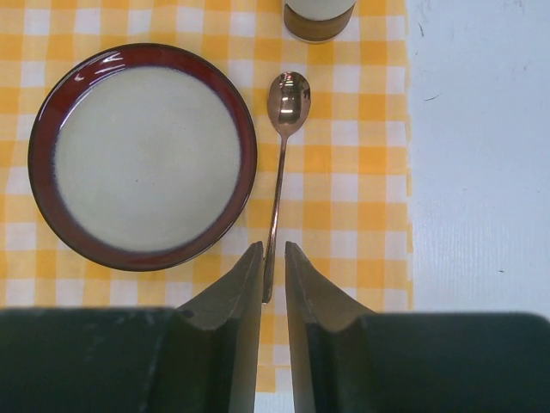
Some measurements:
Operator: Where's the spoon relative to the claw, left or right?
Robot: right
Operator: From the wrist camera view, how far is the shiny metal utensil handle from the fingertips? Report lengths in inches. Just the number.
Robot: 6.2
